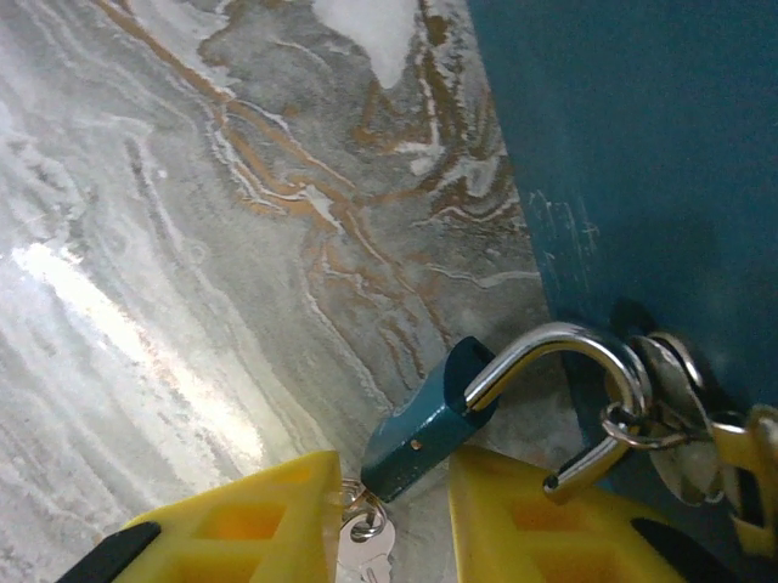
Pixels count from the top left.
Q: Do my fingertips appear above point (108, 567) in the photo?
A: Yes.
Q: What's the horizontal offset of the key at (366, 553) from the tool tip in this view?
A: Estimate: 0.7 cm to the left.
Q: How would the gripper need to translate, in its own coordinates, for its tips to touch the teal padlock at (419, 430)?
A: Estimate: 0.4 cm to the right, 1.6 cm up and 0.7 cm back.
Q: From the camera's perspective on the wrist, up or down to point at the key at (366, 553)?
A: It has to go down to point at the key at (366, 553).
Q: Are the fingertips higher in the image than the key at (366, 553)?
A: Yes.
